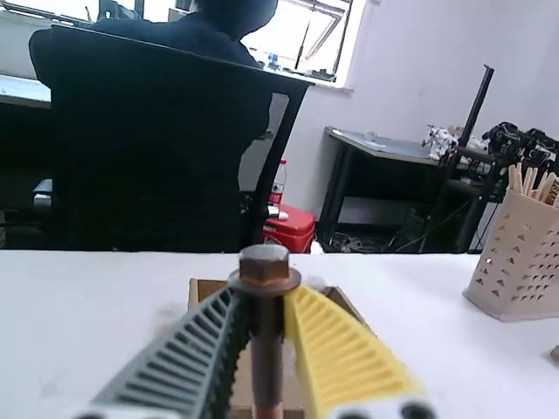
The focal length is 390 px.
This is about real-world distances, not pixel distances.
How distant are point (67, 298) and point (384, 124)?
2.259m

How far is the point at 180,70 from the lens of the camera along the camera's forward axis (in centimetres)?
69.4

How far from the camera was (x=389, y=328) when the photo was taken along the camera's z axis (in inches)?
19.57

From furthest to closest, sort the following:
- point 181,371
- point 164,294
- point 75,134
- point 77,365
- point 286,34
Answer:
1. point 286,34
2. point 75,134
3. point 164,294
4. point 77,365
5. point 181,371

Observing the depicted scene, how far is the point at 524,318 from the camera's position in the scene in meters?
0.587

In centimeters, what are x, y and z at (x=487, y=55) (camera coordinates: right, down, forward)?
(126.6, -93.9, 242.2)

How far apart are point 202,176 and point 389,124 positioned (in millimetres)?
1863

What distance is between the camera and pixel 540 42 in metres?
2.464

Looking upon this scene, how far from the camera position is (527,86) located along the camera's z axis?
252.8cm

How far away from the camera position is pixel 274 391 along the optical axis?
11.8cm

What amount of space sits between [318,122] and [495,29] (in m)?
1.231

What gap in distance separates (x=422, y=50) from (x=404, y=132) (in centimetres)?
47.5

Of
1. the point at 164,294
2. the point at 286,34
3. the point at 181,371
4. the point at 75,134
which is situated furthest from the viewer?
the point at 286,34

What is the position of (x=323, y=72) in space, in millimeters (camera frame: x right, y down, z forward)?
(237, -755, 2195)

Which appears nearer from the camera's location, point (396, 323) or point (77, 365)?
point (77, 365)

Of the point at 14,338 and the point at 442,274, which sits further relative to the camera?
the point at 442,274

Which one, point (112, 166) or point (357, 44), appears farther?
point (357, 44)

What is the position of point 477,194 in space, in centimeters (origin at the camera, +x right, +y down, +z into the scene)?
(92.9, -6.9, 187.3)

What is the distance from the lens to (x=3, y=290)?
370mm

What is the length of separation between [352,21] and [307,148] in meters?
0.721

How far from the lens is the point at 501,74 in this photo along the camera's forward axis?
8.100ft

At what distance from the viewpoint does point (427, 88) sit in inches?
94.28

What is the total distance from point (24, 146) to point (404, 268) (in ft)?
3.477
